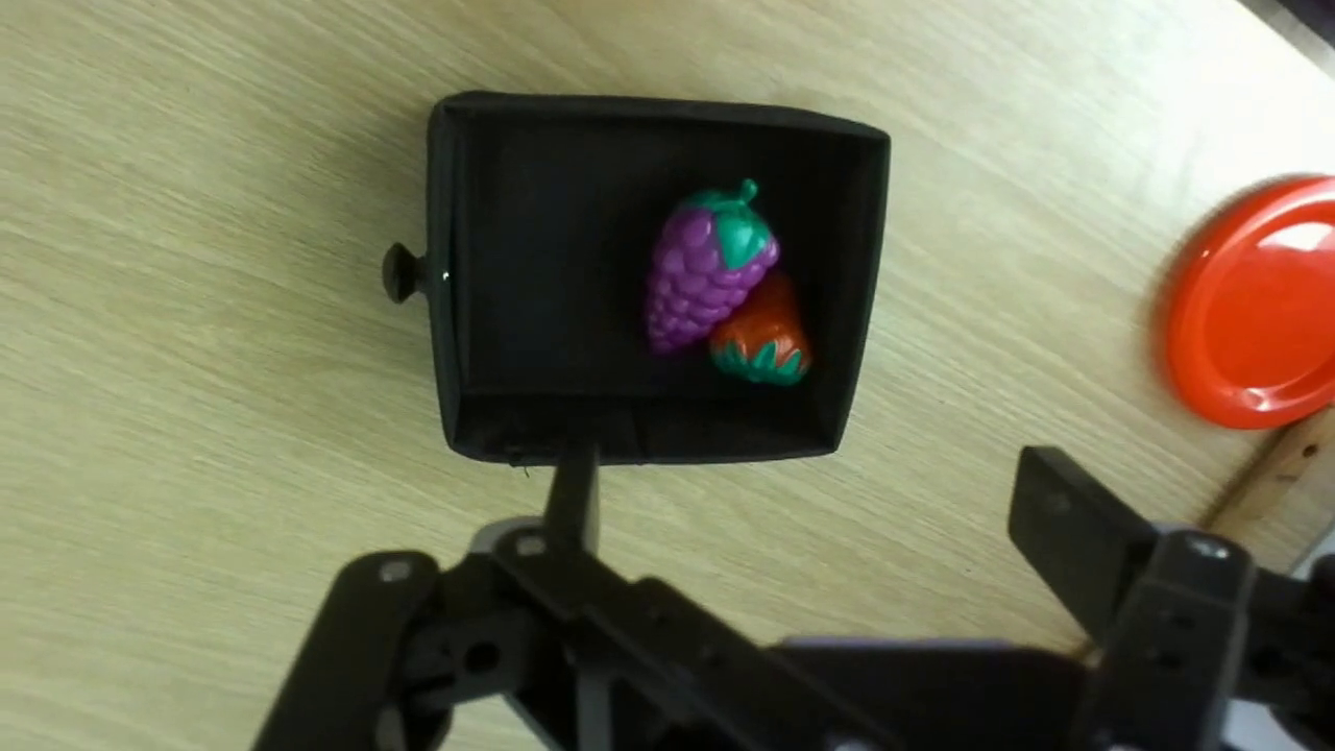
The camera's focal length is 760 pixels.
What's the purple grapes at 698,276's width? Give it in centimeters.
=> Somewhere near 5.7 centimeters.
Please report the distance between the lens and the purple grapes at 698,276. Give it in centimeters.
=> It's 30.5 centimeters away.
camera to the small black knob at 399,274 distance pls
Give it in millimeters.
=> 301 millimeters or so.
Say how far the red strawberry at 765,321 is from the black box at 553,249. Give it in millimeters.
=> I'd say 99 millimeters.
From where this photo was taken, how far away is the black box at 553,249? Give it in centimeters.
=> 33.8 centimeters or so.
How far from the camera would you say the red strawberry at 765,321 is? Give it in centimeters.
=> About 32.0 centimeters.
